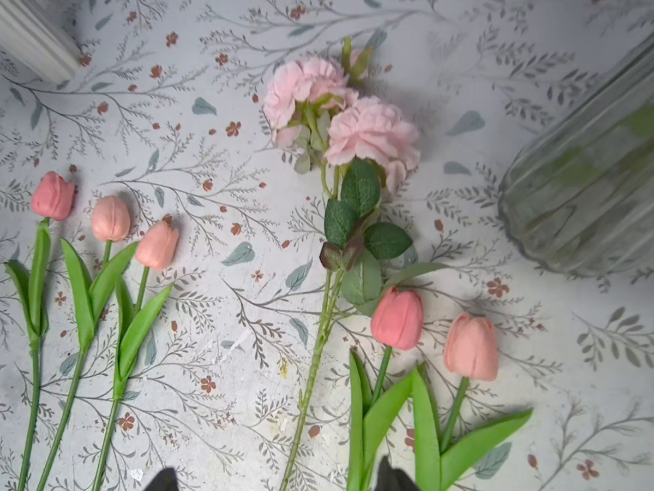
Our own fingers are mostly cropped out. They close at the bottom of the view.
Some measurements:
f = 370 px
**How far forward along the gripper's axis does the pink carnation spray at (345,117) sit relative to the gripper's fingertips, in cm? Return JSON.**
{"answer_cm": 24.6}

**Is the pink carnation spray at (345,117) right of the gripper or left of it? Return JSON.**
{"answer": "right"}

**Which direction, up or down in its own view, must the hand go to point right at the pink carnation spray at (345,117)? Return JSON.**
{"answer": "up"}

